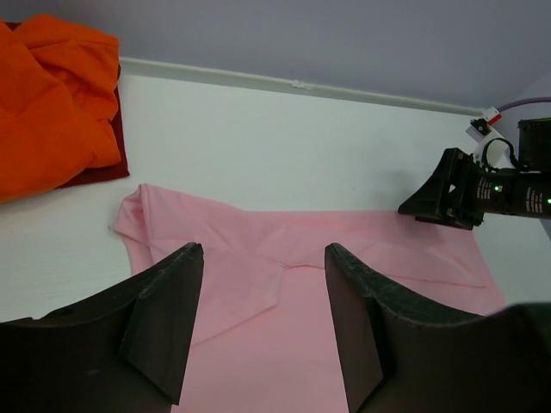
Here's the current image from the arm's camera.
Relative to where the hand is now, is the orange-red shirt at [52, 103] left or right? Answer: Left!
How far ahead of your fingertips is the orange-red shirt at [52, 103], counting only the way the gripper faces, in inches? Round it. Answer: Close to 10 inches.
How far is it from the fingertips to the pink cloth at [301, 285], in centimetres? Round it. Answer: 31 centimetres from the fingertips.
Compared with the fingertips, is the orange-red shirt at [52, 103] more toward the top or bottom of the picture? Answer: The orange-red shirt at [52, 103] is closer to the top edge than the fingertips.
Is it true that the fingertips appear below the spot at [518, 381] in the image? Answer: No.
